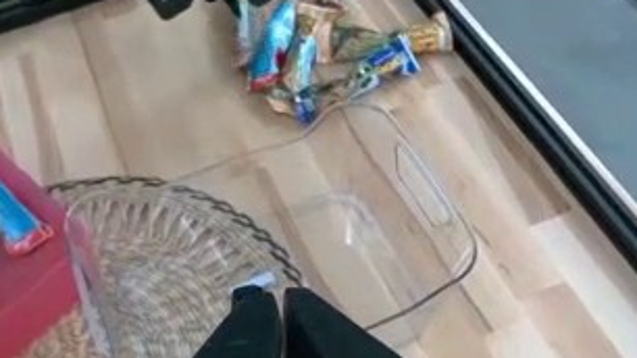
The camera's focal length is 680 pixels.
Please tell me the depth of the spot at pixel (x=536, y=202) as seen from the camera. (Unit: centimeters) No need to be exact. 60 cm
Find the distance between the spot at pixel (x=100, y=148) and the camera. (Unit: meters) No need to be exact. 0.64 m
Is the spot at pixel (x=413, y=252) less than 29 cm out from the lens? no
